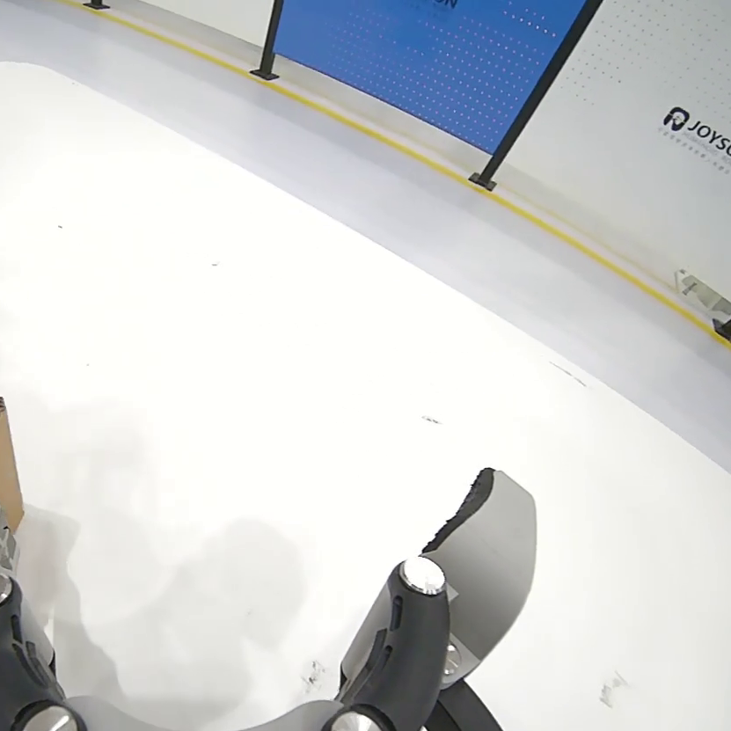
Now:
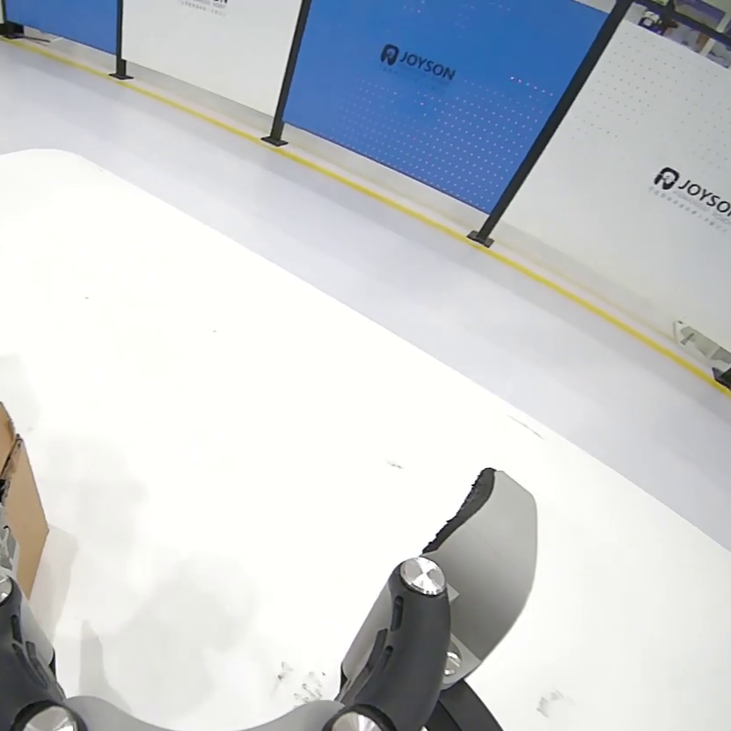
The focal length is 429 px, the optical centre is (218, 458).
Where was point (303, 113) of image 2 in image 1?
[294, 44]
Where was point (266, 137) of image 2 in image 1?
[256, 70]
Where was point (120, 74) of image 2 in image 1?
[96, 4]
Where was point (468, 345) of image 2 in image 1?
[469, 295]
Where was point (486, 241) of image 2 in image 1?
[489, 184]
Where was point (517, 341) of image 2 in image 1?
[519, 291]
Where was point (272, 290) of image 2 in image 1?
[275, 221]
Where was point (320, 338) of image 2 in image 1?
[332, 275]
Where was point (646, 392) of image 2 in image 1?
[647, 344]
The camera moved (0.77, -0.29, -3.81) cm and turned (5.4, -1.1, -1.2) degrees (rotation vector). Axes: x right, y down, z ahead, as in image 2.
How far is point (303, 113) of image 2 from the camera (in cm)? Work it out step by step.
Match in image 1: (294, 44)
Lens distortion: too large to triangulate
Depth ≈ 237.8 cm
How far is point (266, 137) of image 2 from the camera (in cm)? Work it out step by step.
Match in image 1: (256, 70)
Lens distortion: too large to triangulate
Depth ≈ 257.3 cm
